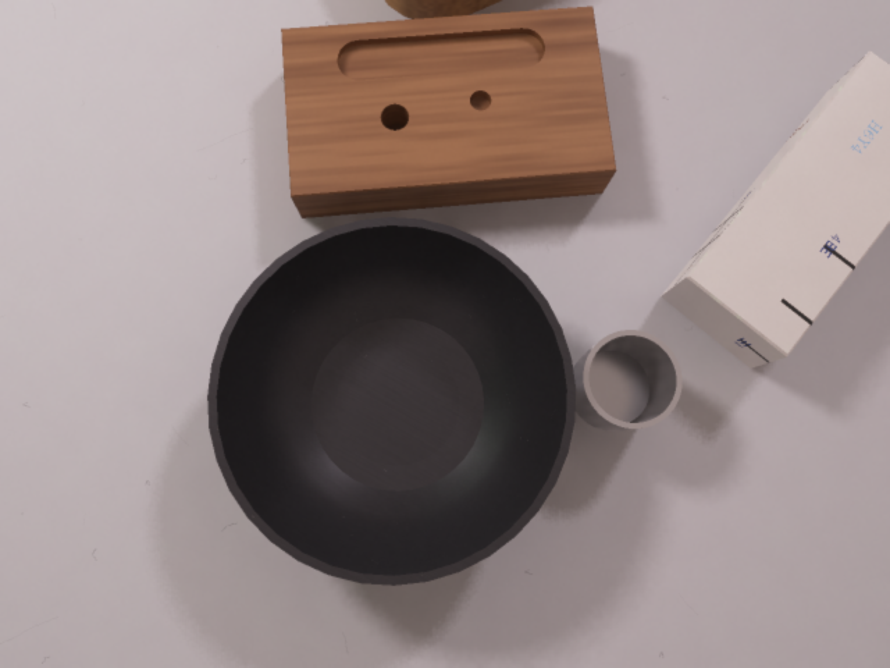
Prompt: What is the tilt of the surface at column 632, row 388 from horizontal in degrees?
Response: 0°

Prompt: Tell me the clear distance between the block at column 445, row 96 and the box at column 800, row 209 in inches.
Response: 1.8 inches

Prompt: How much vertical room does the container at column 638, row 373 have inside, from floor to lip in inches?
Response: 1.2 inches

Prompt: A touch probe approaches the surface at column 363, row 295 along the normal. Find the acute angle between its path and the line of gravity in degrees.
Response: 43°

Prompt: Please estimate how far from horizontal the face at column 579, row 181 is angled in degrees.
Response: 90°

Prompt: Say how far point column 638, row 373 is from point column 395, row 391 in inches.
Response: 3.7 inches

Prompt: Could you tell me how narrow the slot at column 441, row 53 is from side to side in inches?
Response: 0.7 inches

